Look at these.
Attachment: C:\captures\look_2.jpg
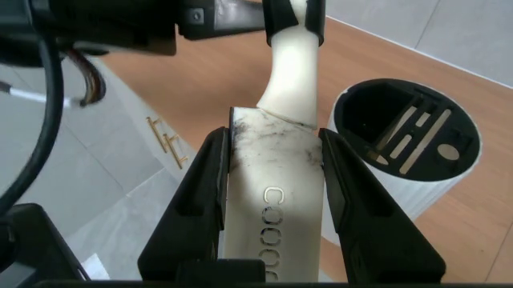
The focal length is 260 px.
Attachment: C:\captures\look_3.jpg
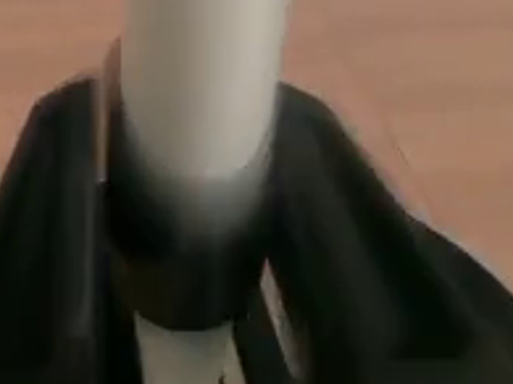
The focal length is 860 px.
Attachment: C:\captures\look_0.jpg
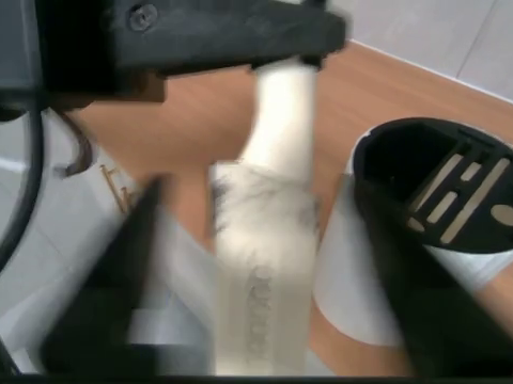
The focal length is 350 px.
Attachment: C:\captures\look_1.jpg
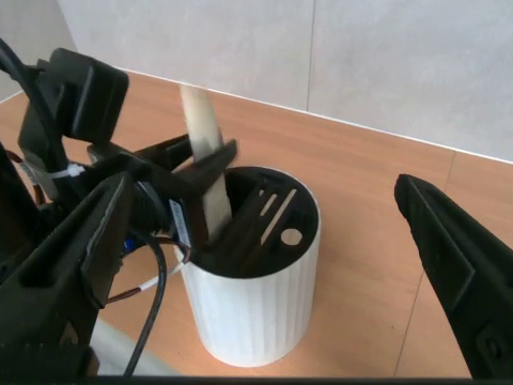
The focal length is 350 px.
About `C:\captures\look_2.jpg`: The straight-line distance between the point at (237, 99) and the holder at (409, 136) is 41.7 cm.
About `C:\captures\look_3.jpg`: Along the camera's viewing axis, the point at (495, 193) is 52.4 cm out.
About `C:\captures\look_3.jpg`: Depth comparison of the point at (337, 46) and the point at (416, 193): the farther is the point at (337, 46).
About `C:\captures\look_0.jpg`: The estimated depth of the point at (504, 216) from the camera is 27.5 cm.
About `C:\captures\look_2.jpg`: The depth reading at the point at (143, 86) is 69.1 cm.
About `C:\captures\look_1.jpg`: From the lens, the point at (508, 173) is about 66.6 cm away.
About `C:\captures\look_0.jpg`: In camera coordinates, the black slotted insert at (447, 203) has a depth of 28.9 cm.
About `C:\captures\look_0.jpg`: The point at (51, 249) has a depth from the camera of 115.9 cm.
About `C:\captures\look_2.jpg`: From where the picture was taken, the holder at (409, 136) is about 27.9 cm away.
